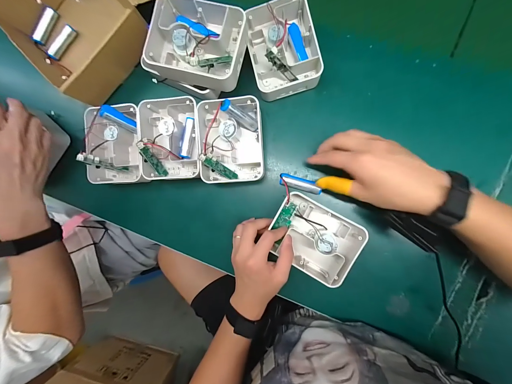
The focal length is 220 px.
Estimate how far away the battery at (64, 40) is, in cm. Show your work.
Endpoints: (72, 28), (50, 57)
Actual size: about 6.9 cm
Apparent size = sqrt((72 - 50)^2 + (57 - 28)^2) = 36 px
Distance = focal length * actual size / apparent size = 220 * 6.9 / 36 = 42.2 cm
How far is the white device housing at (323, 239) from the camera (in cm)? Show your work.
Endpoints: (290, 198), (368, 240)
Actual size: about 13.6 cm
Apparent size = sqrt((368 - 290)^2 + (240 - 198)^2) = 89 px
Distance = focal length * actual size / apparent size = 220 * 13.6 / 89 = 33.6 cm
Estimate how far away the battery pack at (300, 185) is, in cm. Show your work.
Endpoints: (280, 178), (321, 190)
Actual size: about 7.0 cm
Apparent size = sqrt((321 - 280)^2 + (190 - 178)^2) = 43 px
Distance = focal length * actual size / apparent size = 220 * 7.0 / 43 = 35.8 cm
